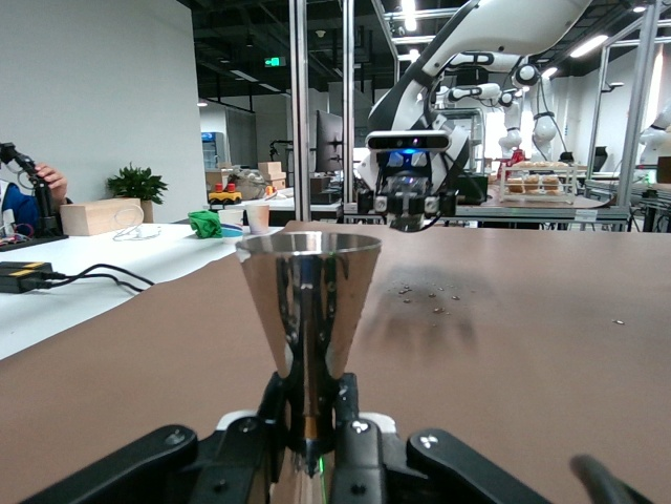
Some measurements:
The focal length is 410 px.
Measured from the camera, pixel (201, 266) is 85.0 cm away.
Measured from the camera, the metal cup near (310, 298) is 11.0 cm away.
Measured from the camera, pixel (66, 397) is 35.8 cm away.
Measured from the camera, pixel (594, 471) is 26.7 cm away.
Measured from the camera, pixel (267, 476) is 11.8 cm away.
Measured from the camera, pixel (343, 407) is 13.3 cm away.
